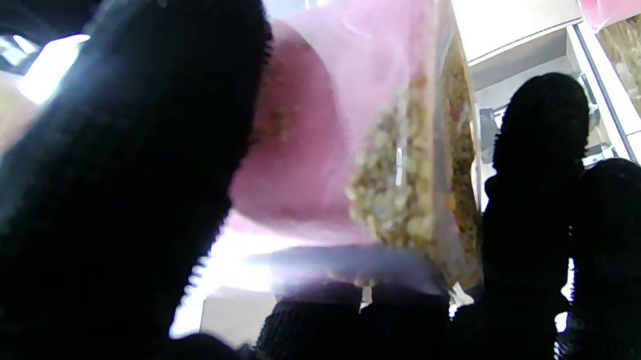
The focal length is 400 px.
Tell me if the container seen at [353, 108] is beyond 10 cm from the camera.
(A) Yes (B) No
B
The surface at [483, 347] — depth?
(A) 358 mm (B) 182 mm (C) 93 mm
C
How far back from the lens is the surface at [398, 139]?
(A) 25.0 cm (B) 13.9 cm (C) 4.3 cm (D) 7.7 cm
D
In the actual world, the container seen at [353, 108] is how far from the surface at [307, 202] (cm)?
2.1 cm
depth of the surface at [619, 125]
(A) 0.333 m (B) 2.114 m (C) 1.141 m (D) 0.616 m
D
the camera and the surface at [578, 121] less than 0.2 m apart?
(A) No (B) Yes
B
